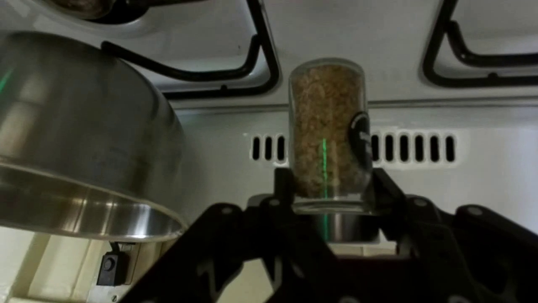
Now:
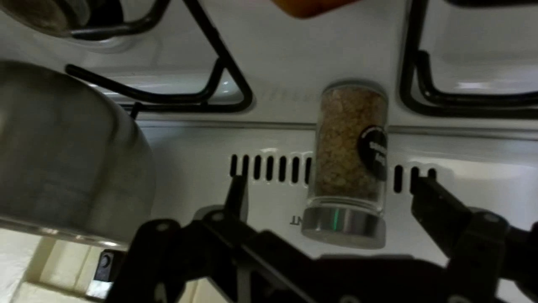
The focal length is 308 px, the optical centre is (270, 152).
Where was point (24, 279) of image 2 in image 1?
[11, 294]
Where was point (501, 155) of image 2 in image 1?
[509, 121]
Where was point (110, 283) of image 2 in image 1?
[115, 287]
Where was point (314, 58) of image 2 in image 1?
[350, 32]
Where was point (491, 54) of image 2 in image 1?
[511, 23]
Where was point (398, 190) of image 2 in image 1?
[420, 159]
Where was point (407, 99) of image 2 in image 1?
[428, 71]
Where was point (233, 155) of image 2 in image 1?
[255, 137]
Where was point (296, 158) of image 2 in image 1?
hidden
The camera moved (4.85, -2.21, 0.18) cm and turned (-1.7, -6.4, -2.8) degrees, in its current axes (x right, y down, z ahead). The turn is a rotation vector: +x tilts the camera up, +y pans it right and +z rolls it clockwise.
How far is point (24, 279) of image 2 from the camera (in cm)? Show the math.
In image 1: (11, 294)
Lens distortion: small
Without the rotation = (11, 294) rotated by (1.7, 6.4, 2.8) degrees = (62, 261)
Shift in x = 62 - 24 = 38 px
Pixels from centre = 62 - 270 = -208 px
Depth = (focal length × move right - pixels from centre × move ahead) / shift = (308 × 4.85 - (-208) × 0.18) / 38 = (1493.8 - (-37.44)) / 38 = 1531.24 / 38 = 40.3 cm
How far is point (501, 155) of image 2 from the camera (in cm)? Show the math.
In image 1: (509, 121)
Lens distortion: small
Without the rotation = (509, 121) rotated by (1.7, 6.4, 2.8) degrees = (572, 122)
Shift in x = 572 - 501 = 71 px
Pixels from centre = 572 - 270 = 302 px
Depth = (focal length × move right - pixels from centre × move ahead) / shift = (308 × 4.85 - 302 × 0.18) / 71 = (1493.8 - 54.36) / 71 = 1439.44 / 71 = 20.3 cm
